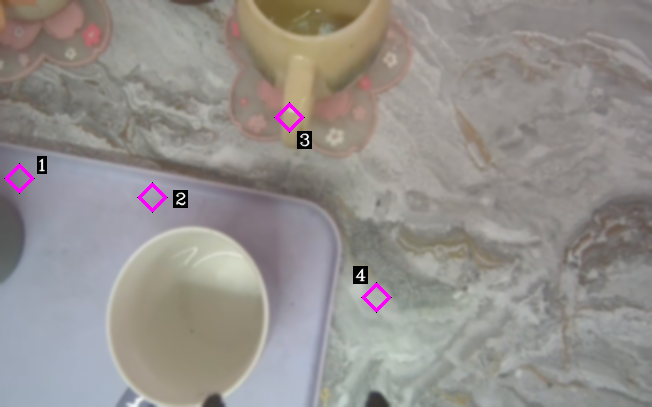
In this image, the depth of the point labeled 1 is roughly 27.9 cm.
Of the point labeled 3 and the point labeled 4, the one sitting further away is the point labeled 4.
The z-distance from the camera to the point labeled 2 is 28.1 cm.
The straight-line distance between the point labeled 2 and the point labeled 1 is 11.3 cm.
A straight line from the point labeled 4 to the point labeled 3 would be 14.1 cm long.
